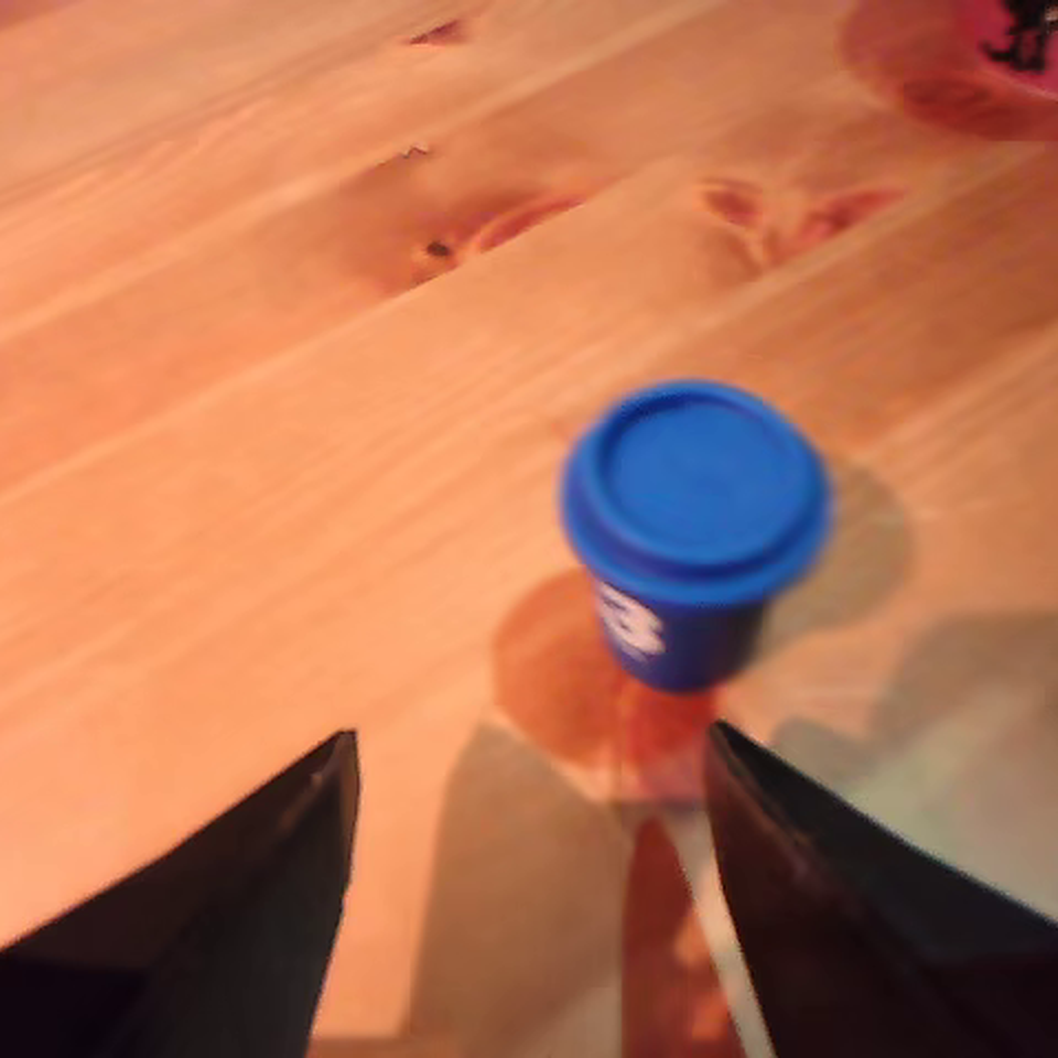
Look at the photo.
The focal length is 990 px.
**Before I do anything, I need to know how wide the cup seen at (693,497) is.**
I'd estimate 3.4 centimeters.

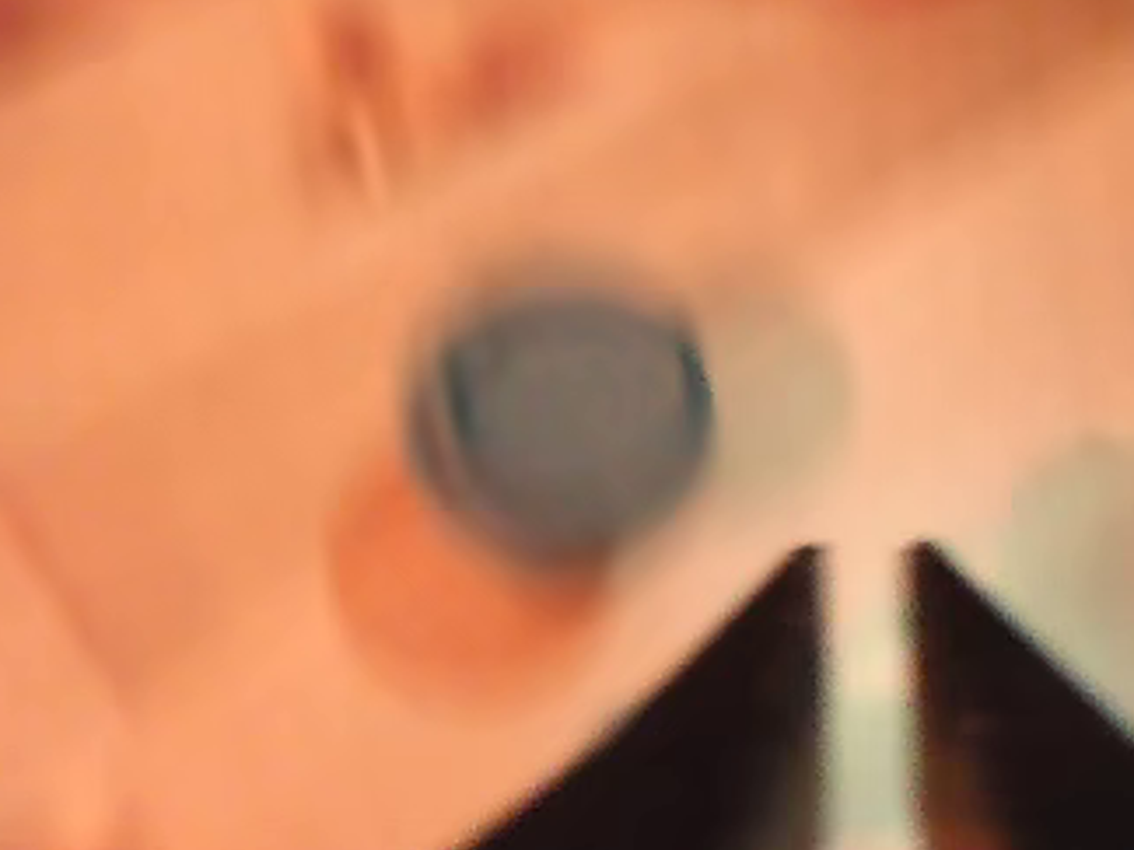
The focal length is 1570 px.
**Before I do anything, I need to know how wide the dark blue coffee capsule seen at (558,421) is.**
I'd estimate 4.2 centimeters.

